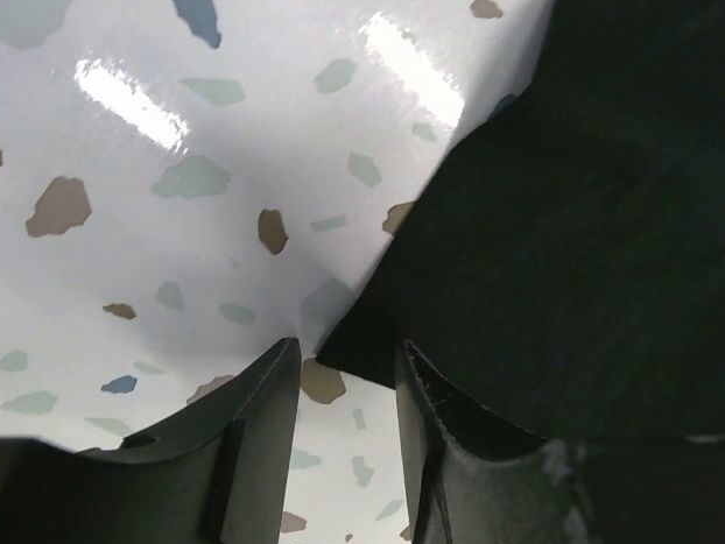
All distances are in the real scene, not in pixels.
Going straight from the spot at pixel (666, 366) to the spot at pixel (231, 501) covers 18 centimetres.
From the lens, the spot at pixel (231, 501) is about 7 centimetres away.
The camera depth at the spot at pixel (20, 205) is 12 centimetres.
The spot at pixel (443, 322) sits 15 centimetres from the camera.
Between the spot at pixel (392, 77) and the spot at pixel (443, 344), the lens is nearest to the spot at pixel (392, 77).
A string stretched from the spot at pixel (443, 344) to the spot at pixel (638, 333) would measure 8 centimetres.
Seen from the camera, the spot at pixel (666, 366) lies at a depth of 18 centimetres.
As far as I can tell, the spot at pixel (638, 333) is 17 centimetres from the camera.
